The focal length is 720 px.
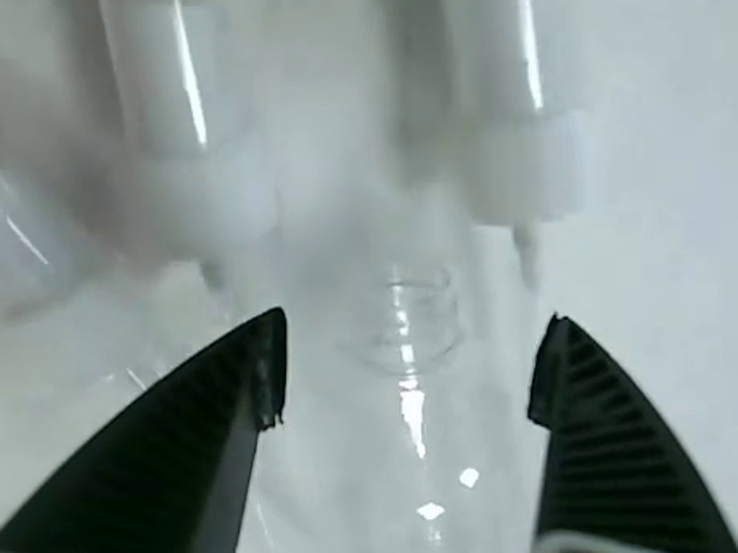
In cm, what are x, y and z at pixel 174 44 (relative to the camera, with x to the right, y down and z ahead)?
(-3.2, -3.8, 11.6)

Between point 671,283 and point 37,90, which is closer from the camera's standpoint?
point 37,90

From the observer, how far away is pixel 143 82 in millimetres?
119

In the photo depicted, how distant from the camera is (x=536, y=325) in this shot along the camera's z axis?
0.153 metres

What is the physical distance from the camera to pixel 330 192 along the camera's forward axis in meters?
0.136

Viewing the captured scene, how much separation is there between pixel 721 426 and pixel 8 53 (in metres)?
0.164

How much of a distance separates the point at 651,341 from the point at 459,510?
5.8cm

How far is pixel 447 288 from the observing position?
0.481 ft

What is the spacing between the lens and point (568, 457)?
0.323ft

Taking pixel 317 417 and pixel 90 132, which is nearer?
pixel 90 132

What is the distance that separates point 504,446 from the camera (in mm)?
164

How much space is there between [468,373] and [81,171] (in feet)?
0.287

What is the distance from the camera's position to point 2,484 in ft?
0.503

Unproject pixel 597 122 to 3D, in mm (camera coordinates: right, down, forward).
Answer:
(42, -28, 135)

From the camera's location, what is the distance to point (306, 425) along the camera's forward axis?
0.157 m

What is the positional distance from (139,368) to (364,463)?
0.053m

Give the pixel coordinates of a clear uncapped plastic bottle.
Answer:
[418, 362]
